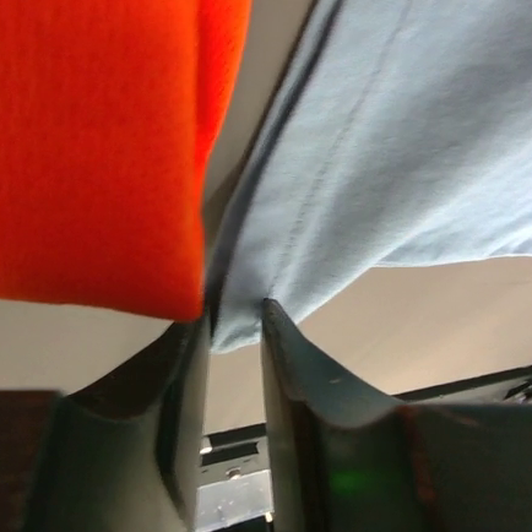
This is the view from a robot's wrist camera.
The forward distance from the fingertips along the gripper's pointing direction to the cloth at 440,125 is 27 mm.
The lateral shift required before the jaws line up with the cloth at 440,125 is 55 mm right.
